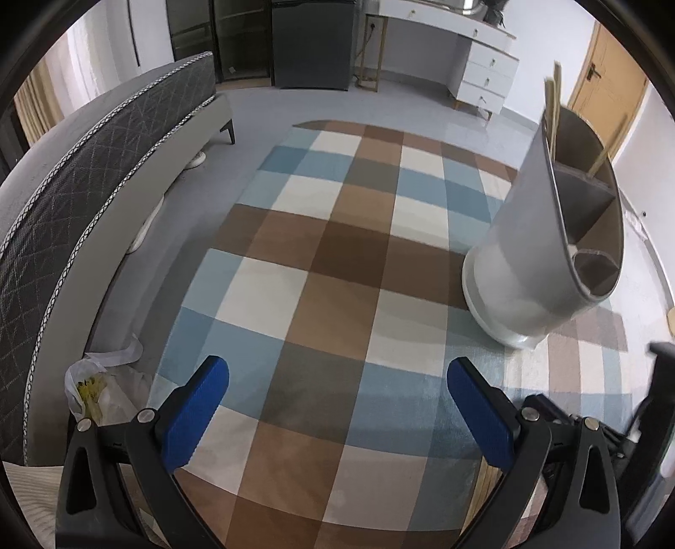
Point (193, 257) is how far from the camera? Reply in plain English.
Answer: It's about 64.3 cm away.
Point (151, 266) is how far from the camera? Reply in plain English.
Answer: It's about 62.1 cm away.
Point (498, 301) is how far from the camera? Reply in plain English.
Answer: It's about 17.0 cm away.
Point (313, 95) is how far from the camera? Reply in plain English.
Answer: It's about 124.9 cm away.
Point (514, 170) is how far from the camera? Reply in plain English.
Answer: It's about 35.6 cm away.
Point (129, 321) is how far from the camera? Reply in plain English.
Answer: It's about 53.5 cm away.
